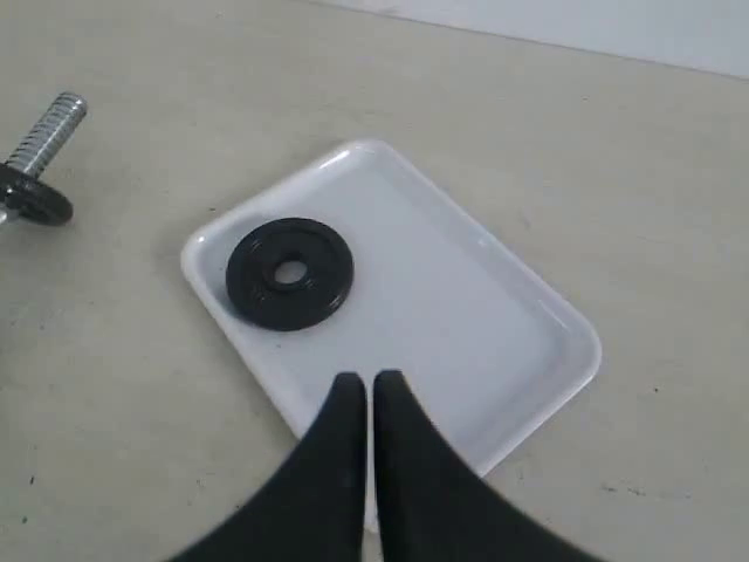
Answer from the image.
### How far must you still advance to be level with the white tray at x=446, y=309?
I'd say 10.4 inches.

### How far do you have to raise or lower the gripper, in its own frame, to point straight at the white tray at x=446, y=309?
It's 4.1 inches down in the gripper's frame.

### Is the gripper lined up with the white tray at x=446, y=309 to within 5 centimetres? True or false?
false

